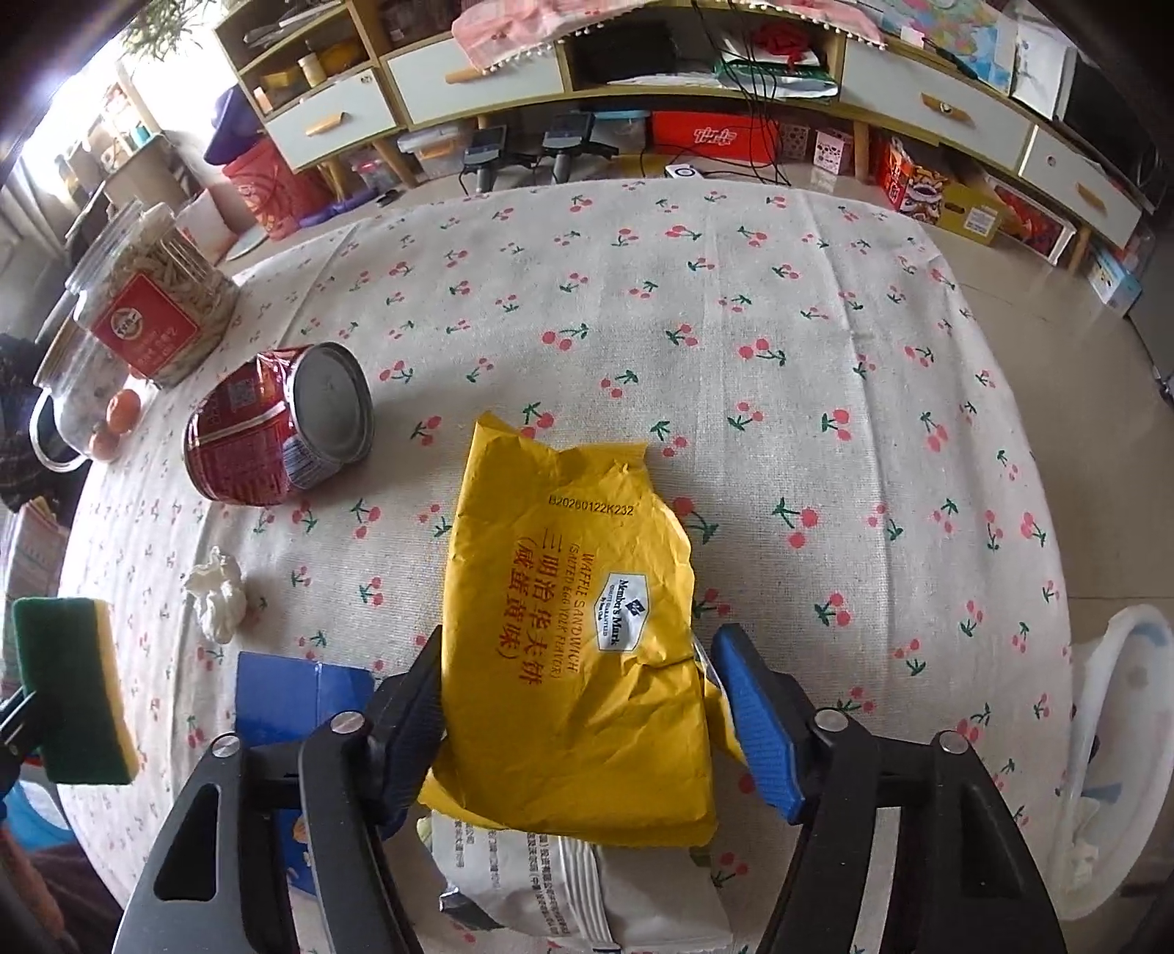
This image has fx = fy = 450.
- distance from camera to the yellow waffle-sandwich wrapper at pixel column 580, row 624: 108 mm
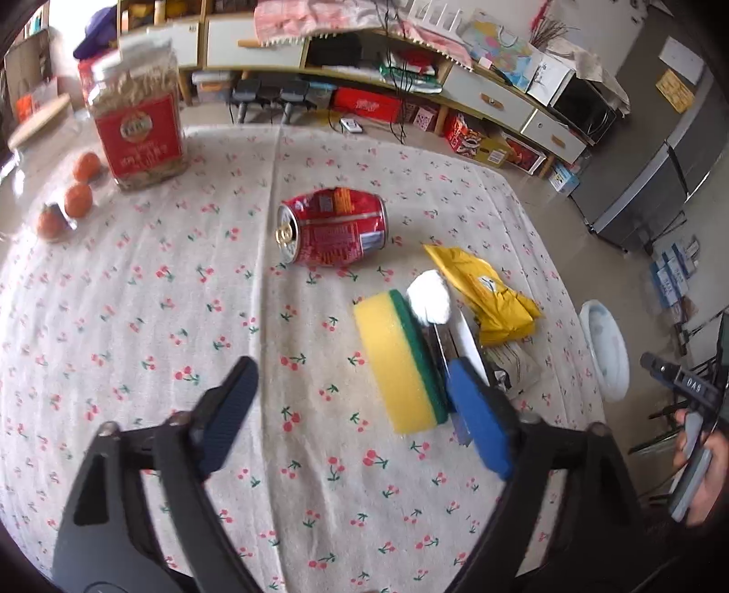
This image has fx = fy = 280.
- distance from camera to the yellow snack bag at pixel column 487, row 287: 239 mm
